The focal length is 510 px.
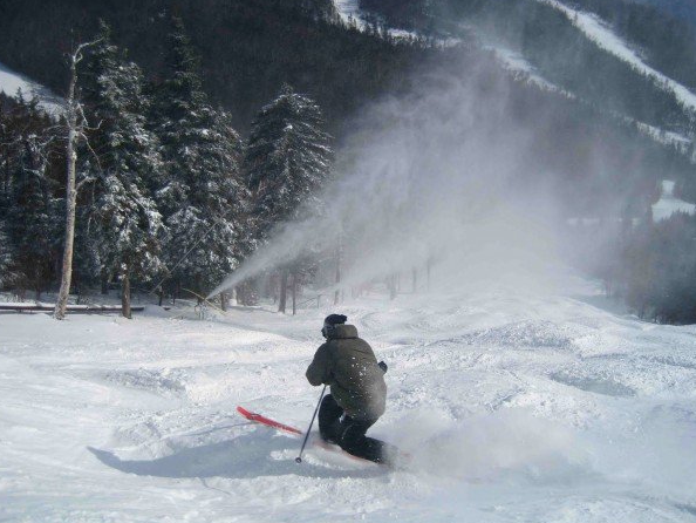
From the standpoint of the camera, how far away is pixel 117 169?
73.1ft

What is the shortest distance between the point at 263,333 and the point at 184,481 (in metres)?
15.4

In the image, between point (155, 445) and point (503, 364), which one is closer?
point (155, 445)

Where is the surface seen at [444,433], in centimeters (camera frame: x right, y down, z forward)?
(127, 226, 669)

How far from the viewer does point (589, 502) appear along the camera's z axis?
4.63 metres

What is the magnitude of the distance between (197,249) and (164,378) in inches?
634

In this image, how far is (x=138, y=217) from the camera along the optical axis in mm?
22808

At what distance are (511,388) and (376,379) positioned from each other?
399 cm

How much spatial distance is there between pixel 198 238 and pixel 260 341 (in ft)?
29.9

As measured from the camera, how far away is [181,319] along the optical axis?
24.0 metres

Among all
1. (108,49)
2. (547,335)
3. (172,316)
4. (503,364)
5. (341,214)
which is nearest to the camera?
(503,364)

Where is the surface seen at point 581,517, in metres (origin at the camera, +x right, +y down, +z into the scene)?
(1.99, 2.18, 4.33)

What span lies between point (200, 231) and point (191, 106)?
21.1ft

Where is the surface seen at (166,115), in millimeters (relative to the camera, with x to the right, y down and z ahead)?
(-9305, -7498, 26227)

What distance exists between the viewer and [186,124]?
2574cm

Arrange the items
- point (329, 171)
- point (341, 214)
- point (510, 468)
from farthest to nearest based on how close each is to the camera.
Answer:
1. point (341, 214)
2. point (329, 171)
3. point (510, 468)

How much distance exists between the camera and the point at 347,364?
19.1 ft

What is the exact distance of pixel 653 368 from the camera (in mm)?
11663

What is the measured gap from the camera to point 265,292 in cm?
5229

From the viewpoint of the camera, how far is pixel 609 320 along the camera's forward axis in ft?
75.9

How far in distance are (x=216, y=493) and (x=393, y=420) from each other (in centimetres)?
321

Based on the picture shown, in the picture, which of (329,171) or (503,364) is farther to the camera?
(329,171)

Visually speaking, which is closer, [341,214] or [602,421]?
[602,421]
